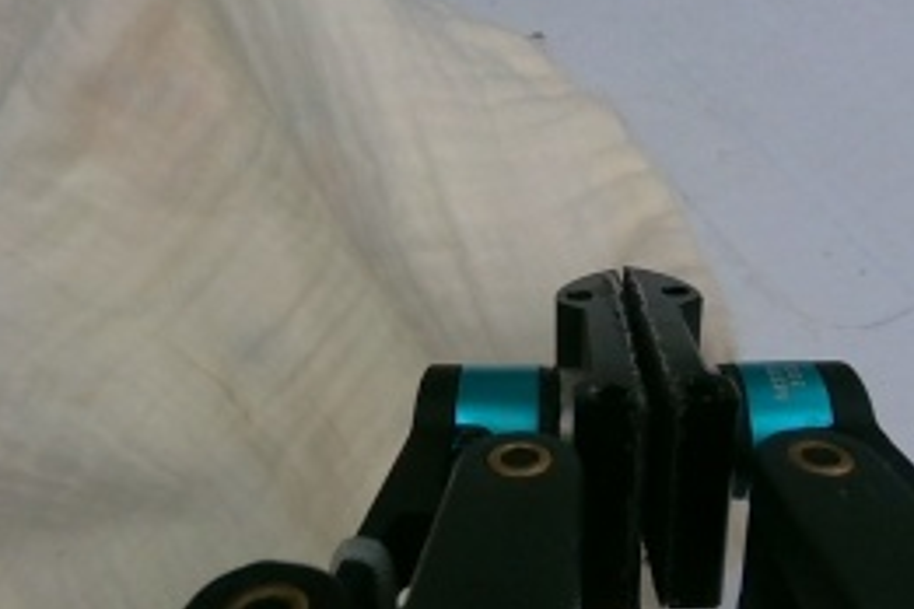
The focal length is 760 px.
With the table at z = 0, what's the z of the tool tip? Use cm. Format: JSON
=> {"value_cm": 9.9}
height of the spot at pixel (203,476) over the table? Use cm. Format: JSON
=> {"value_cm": 1.8}
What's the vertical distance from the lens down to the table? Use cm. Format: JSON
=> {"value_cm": 19.7}
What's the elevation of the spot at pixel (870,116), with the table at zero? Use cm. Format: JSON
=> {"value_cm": 0.0}
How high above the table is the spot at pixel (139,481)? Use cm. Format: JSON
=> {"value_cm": 1.7}
